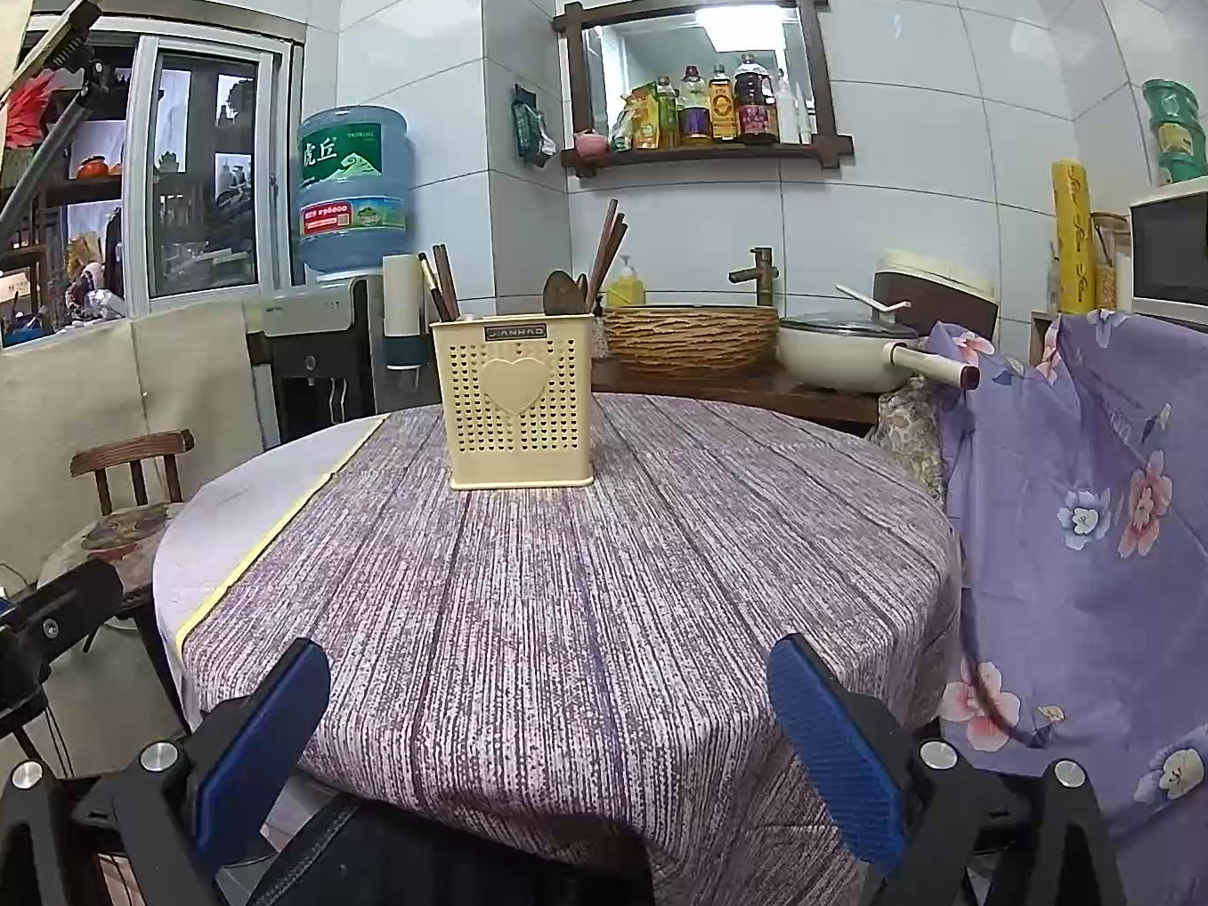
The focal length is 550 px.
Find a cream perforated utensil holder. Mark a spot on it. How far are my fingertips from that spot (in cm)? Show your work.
Where the fingertips would meet: pixel (552, 635), depth ≈ 12.9 cm
Cream perforated utensil holder: pixel (514, 377), depth ≈ 46.5 cm
Ahead = object depth - fingertip depth = 46.5 - 12.9 = 33.6 cm
Right of the fingertips ≈ -3.0 cm
Down from the fingertips ≈ -12.8 cm
Total distance = √(ahead² + right² + down²) = √(33.6² + (-3.0)² + (-12.8)²) = 36.1 cm
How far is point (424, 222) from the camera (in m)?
1.172
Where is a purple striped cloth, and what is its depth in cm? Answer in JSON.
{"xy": [548, 663], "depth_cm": 26.1}
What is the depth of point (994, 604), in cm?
60.5
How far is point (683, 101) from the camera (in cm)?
110.3
